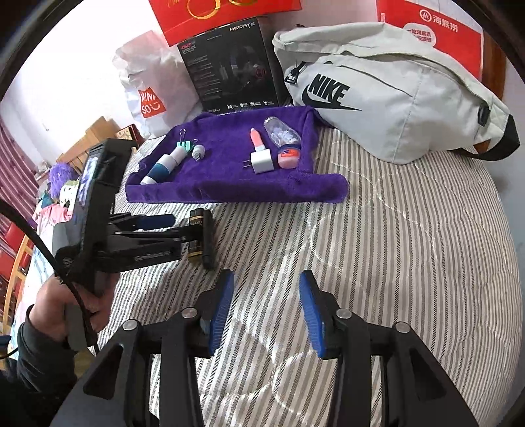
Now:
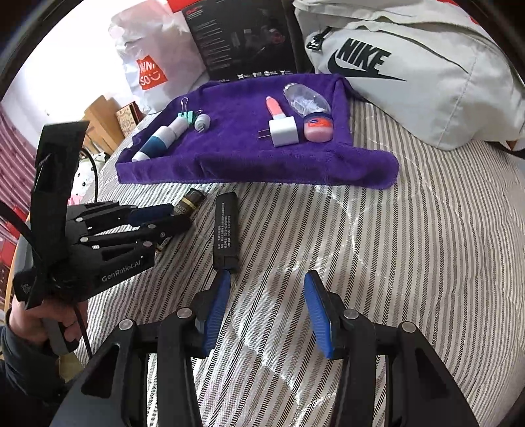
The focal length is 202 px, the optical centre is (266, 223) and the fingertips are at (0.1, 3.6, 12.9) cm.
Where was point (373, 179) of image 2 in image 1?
[327, 196]
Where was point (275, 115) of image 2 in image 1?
[256, 146]
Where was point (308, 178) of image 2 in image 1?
[279, 198]
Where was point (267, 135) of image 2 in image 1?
[249, 165]
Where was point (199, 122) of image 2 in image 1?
[196, 152]
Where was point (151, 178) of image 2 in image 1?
[158, 198]
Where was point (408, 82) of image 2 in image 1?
[363, 111]
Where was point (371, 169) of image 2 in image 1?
[324, 190]
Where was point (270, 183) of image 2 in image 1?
[251, 202]
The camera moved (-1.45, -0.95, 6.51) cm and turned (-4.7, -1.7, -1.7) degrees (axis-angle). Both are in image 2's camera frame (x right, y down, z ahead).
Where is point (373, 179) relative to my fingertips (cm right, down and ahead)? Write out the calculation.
Same point in image 1: (327, 196)
Lens distortion: too large to triangulate
Estimated depth ≈ 15.3 cm
Right of the camera ≈ 9.1 cm
Down from the camera ≈ -3.8 cm
From the fingertips = (right, down, depth) - fingertips = (9.1, -3.8, 15.3) - (0.1, 3.6, 12.9) = (9.0, -7.4, 2.4) cm
Between the fingers? no
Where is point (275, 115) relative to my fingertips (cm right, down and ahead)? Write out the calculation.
Same point in image 1: (256, 146)
Lens distortion: too large to triangulate
Estimated depth ≈ 23.4 cm
Right of the camera ≈ 1.1 cm
Down from the camera ≈ -14.0 cm
From the fingertips = (right, down, depth) - fingertips = (1.1, -14.0, 23.4) - (0.1, 3.6, 12.9) = (1.0, -17.6, 10.5) cm
Between the fingers? no
